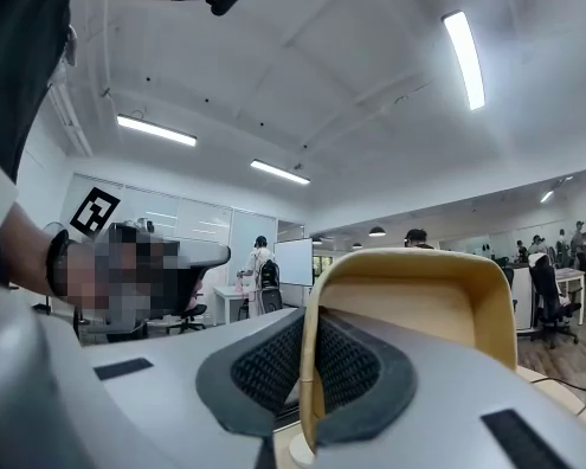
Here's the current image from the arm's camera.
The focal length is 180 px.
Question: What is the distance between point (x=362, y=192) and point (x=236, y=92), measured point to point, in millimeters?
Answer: 3237 mm

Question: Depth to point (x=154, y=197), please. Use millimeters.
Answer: 3137 mm

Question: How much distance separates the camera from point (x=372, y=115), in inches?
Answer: 72.9 in

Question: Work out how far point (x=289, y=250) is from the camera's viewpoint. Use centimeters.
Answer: 377.0 cm

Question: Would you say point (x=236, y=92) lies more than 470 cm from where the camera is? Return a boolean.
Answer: false

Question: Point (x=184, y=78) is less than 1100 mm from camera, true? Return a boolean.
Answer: false

